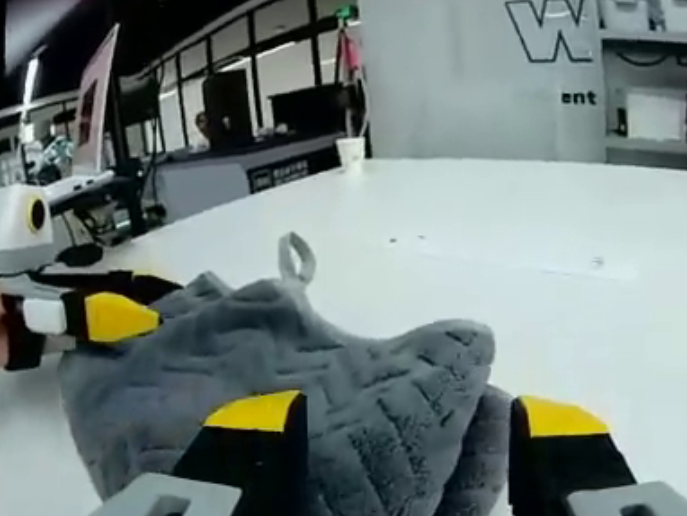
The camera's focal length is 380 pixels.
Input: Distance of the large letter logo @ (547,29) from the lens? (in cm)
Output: 186.5 centimeters
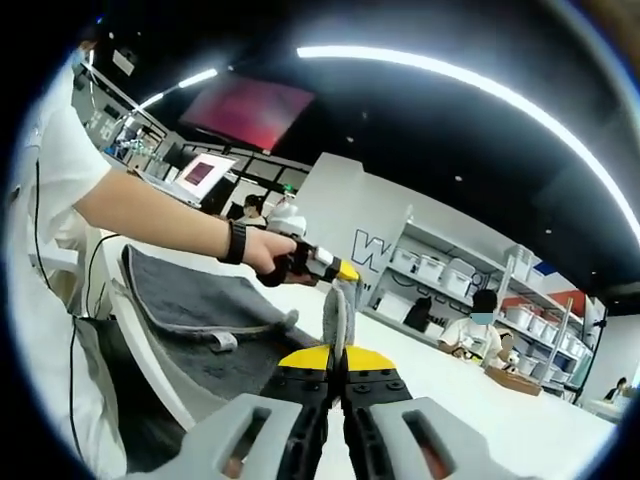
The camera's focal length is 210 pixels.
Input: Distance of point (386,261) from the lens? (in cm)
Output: 229.9 centimeters
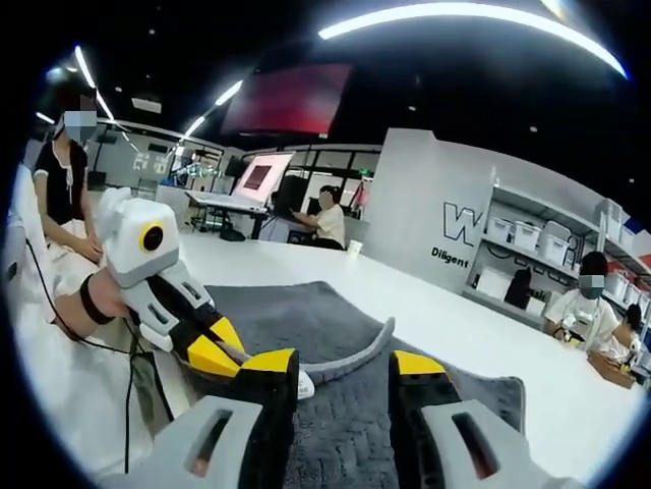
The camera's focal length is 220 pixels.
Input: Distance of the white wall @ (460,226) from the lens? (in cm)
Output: 244.3 centimeters
